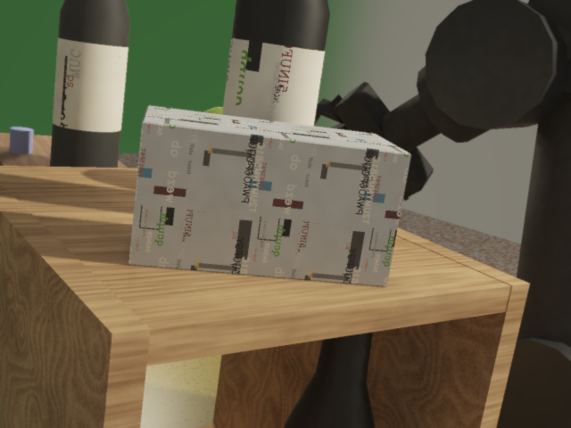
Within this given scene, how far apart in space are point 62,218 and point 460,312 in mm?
233

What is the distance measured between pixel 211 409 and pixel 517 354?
12.64 inches

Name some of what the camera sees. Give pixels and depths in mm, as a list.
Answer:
- box (266, 198): 362 mm

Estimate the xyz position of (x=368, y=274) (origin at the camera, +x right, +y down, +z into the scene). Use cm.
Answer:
(4.4, 3.2, 38.0)

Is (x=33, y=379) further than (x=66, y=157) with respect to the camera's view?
No

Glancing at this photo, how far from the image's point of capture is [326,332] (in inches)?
13.60

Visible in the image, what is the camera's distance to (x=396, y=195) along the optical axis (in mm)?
371

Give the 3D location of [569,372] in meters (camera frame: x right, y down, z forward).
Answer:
(0.248, 0.138, 0.633)

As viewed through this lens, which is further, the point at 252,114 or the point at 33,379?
the point at 252,114

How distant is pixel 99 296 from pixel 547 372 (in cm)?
46.7

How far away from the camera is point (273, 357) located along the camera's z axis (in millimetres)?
624

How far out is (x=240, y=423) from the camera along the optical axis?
0.671 meters

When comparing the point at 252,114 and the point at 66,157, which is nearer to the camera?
the point at 252,114

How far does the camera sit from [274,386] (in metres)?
0.623

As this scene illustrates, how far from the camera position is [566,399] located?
637mm

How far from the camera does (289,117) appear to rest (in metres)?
0.448

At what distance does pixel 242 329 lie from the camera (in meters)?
0.316

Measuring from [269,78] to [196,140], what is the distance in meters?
0.107
